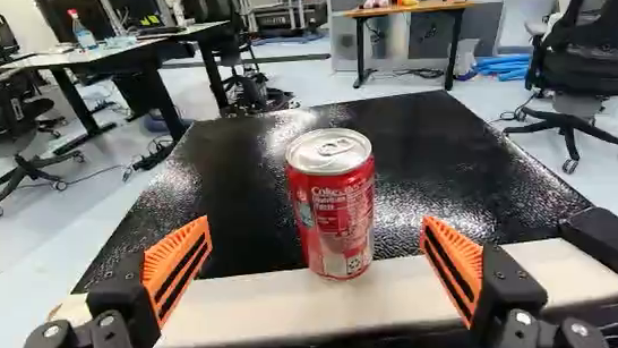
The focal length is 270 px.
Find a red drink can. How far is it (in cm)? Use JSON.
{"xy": [331, 204], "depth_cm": 16.4}
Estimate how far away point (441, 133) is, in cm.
37.0
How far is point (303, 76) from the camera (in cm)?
338.7
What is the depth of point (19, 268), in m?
1.34
